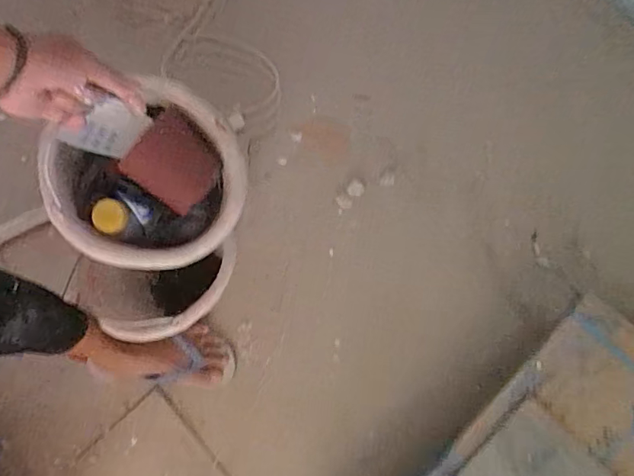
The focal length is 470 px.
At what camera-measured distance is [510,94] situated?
3.440 feet

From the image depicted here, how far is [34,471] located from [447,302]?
2.588 feet

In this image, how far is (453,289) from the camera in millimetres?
906

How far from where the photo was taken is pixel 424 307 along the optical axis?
89.2 cm

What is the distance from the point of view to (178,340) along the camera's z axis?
837 millimetres

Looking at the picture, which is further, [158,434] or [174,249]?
[158,434]

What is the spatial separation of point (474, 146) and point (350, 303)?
425mm

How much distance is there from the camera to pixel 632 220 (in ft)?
3.321

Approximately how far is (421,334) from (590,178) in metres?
0.552

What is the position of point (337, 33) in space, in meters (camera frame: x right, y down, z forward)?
(0.061, -0.616, 1.419)

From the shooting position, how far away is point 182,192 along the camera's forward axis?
637 mm

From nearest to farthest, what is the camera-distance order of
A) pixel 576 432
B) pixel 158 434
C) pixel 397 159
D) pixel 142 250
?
pixel 142 250
pixel 576 432
pixel 158 434
pixel 397 159

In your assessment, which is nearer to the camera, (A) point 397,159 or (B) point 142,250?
(B) point 142,250

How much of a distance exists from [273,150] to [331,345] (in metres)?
0.422

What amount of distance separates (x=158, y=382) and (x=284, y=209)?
0.411 m

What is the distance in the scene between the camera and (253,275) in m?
0.940

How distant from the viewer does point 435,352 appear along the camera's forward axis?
0.843 m

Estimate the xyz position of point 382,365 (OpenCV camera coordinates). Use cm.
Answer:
(11.8, 23.1, 85.3)

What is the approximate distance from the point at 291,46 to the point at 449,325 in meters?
1.021

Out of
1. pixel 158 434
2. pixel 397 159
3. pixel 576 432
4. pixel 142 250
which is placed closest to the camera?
pixel 142 250

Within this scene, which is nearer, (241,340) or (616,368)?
(616,368)

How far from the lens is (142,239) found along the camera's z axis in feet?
2.067

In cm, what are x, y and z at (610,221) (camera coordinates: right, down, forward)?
(63.7, -3.6, 102.3)
